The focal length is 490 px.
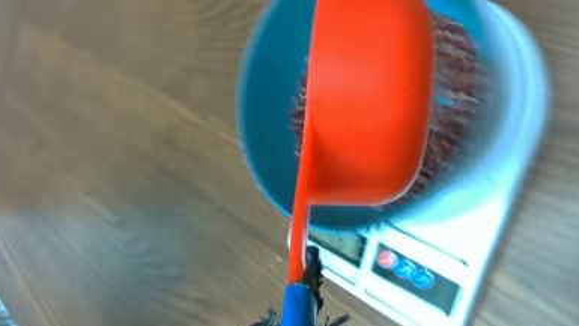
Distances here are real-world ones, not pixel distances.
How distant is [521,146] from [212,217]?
30.5 cm

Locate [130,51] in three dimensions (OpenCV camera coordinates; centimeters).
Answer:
(-19.9, -14.0, 62.6)

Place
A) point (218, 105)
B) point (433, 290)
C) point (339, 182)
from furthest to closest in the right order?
point (218, 105), point (433, 290), point (339, 182)

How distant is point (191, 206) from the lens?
0.51 meters

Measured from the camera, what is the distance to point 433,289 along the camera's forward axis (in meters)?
0.31

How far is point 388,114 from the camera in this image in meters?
0.11

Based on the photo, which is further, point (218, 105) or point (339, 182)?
point (218, 105)

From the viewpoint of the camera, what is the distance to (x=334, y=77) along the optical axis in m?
0.11

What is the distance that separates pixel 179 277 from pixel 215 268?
0.190 ft

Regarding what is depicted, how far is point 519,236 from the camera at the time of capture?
29.9cm

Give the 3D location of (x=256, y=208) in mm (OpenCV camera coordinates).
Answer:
(-30, 42, 452)

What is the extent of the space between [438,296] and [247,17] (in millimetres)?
322

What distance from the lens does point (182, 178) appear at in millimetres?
527

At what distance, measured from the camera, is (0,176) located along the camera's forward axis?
2.823 ft

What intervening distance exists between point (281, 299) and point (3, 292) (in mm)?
601

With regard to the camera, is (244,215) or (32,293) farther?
(32,293)

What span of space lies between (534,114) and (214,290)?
331 mm

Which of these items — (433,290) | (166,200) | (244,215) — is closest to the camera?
(433,290)

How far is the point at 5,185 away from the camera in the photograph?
84.2cm

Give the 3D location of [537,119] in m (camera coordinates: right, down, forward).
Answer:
(0.146, -0.026, 0.278)

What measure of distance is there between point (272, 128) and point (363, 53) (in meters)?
0.22

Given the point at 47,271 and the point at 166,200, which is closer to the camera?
the point at 166,200

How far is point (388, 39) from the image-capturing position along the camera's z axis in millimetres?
115
